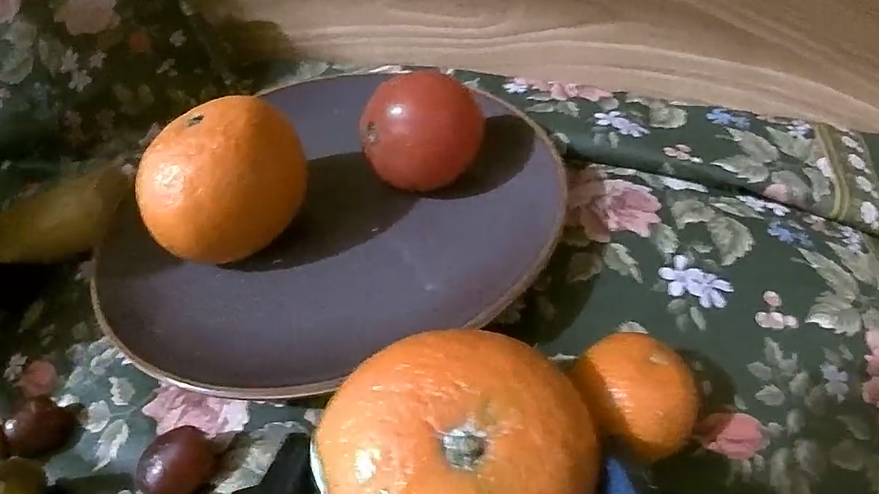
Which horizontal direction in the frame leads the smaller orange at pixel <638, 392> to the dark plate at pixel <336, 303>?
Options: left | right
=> left
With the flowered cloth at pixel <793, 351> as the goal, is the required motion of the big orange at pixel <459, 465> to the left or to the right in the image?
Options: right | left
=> right
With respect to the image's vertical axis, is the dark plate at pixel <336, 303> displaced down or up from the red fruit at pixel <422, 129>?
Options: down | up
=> down
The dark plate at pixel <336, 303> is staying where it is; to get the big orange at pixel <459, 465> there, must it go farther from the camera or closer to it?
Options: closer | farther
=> farther
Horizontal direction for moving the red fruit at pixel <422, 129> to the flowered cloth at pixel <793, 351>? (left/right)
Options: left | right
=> right
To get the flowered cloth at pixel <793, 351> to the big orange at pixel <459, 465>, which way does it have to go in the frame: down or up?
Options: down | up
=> down
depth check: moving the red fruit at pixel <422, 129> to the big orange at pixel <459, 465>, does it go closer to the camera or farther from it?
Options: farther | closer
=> closer
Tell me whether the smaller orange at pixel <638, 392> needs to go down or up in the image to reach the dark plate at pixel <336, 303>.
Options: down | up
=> up
